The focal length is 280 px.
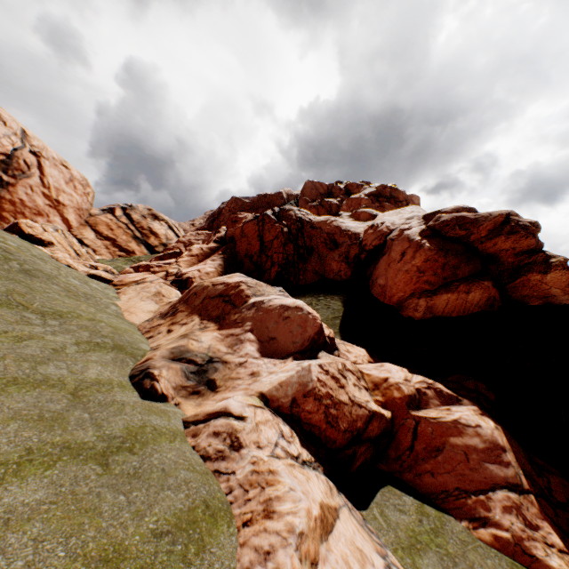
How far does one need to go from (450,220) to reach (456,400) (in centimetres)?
1631

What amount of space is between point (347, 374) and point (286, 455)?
598 centimetres

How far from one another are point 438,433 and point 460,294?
1303 centimetres

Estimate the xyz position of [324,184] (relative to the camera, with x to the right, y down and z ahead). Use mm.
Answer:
(10360, -26191, 74500)

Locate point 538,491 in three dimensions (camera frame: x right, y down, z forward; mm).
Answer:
(11236, 9150, 12594)

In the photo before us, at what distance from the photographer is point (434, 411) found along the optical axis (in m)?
14.7

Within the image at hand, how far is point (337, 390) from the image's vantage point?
1253 cm

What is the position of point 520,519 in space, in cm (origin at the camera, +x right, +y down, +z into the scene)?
(924, 920, 1113)

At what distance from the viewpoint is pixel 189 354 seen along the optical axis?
1390cm

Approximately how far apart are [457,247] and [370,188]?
43.1m

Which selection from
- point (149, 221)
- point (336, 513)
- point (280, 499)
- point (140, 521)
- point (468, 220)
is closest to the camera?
point (140, 521)

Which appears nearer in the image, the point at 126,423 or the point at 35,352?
the point at 126,423

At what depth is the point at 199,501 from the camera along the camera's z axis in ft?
23.4

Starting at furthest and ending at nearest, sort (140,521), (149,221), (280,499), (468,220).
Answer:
(149,221)
(468,220)
(280,499)
(140,521)

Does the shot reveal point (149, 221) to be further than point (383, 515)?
Yes

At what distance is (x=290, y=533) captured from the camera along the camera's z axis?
6.42 metres

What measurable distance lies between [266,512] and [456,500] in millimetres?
9639

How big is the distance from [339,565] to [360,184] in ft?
245

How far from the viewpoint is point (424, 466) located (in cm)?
1296

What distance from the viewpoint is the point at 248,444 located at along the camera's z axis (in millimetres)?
9250

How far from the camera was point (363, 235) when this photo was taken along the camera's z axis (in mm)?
33688

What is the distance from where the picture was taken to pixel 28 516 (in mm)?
5551

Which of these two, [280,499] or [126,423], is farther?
[126,423]
